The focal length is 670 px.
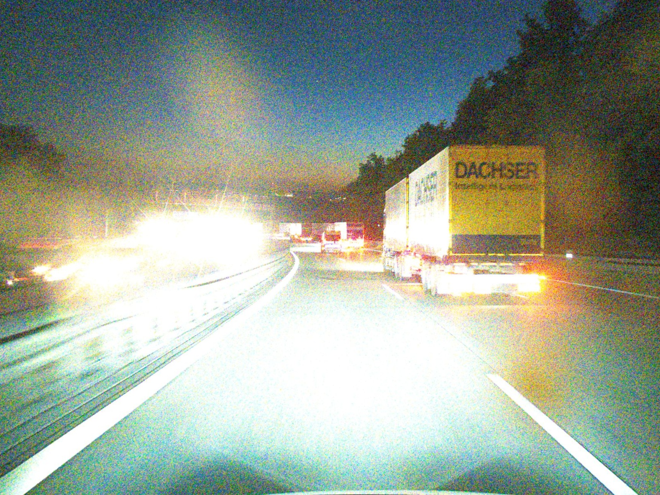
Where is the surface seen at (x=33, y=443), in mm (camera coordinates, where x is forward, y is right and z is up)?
(5386, -2337, -1473)

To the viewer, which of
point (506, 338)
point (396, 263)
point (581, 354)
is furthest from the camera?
point (396, 263)

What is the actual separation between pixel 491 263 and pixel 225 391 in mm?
10874

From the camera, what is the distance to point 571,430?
543 centimetres

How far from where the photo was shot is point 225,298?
1704 centimetres

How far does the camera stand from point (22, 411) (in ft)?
20.2

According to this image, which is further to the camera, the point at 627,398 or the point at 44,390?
the point at 44,390

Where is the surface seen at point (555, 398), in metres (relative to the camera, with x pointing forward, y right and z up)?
(6.69, 2.29, -1.46)

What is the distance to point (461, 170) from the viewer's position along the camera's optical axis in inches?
632

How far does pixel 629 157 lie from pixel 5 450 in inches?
1534

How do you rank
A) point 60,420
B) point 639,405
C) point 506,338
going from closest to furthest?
point 60,420
point 639,405
point 506,338

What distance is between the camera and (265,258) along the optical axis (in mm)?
25298

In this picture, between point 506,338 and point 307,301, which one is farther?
point 307,301

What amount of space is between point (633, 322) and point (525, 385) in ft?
23.0

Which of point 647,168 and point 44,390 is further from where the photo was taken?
point 647,168

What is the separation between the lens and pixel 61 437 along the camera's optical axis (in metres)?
5.37

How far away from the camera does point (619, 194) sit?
39.1 m

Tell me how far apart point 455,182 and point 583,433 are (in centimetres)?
1109

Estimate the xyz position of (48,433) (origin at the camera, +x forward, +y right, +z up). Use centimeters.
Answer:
(569, -235, -148)

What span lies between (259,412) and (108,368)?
3.00 metres

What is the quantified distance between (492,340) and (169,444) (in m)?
6.64

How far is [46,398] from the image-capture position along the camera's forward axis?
264 inches

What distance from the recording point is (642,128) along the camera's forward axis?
41.1 metres
